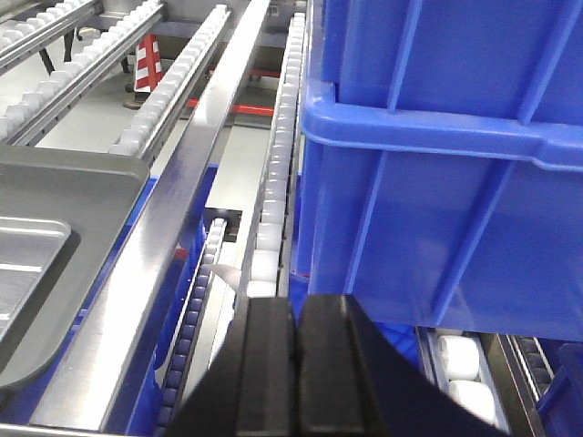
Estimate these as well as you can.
From where this photo was taken, how far away is the point at x=330, y=128 (centimeters)? Just the number.
22

From where this photo was taken, how far away is the point at x=368, y=414 (centimeters)? Just the number.
7

From where this photo was taken, how far away is the tray near x=64, y=209 (centimeters)? Just the number.
40

From where this photo was taken, how far away is the point at x=524, y=90 (centimeters)? Just the number.
23

